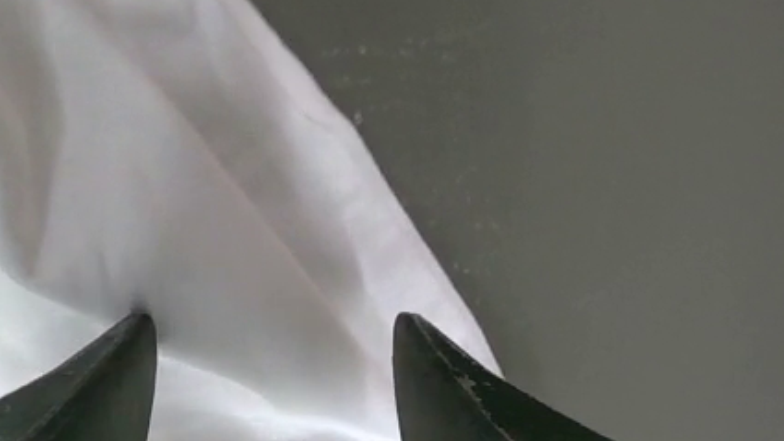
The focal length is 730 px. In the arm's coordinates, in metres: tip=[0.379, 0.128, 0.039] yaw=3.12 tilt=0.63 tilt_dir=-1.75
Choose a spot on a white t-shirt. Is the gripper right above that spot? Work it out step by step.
White t-shirt: pixel (2, 120)
Where the gripper would land: (265, 300)
Offset right in the picture: about -0.051 m
Offset up in the picture: about 0.041 m
Picture right, in the arm's axes = (cos(yaw), sin(yaw)) = (cos(3.12), sin(3.12)) = (-1.000, 0.022)
Picture up, in the arm's axes = (-sin(yaw), cos(yaw)) = (-0.022, -1.000)
Move = offset right * picture right + offset up * picture up = -0.051 * (-1.000, 0.022) + 0.041 * (-0.022, -1.000) = (0.050, -0.042) m
Target = tip + move = (0.379, 0.128) + (0.050, -0.042) = (0.429, 0.086) m
Distance to move = sqrt(0.050^2 + (-0.042)^2) = 0.065 m
Lined up (within 0.02 m)? 0.065 >= 0.02, so no
